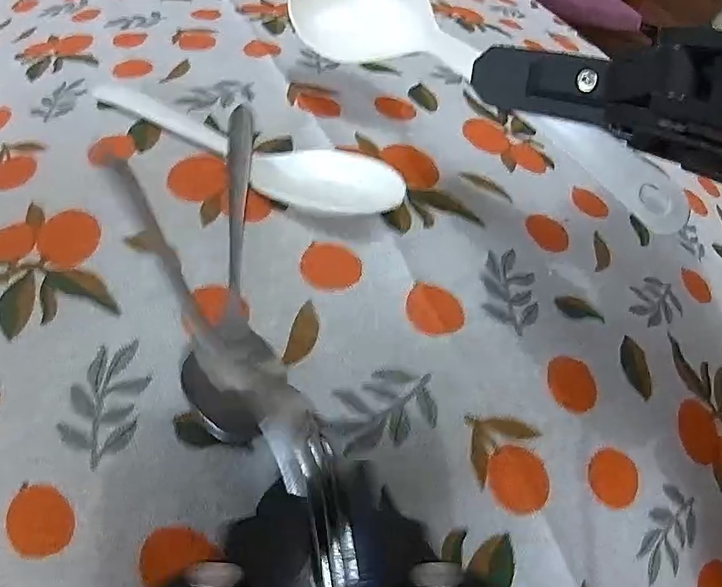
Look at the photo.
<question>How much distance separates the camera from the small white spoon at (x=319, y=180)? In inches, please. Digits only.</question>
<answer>7.1</answer>
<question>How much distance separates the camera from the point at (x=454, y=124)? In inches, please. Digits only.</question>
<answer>9.5</answer>
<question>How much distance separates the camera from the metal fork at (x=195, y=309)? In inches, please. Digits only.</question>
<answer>5.9</answer>
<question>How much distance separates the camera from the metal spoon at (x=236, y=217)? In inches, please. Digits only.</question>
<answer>6.9</answer>
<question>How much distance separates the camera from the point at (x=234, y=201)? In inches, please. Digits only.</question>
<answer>7.1</answer>
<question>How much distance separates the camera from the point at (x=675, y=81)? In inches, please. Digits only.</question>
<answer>3.0</answer>
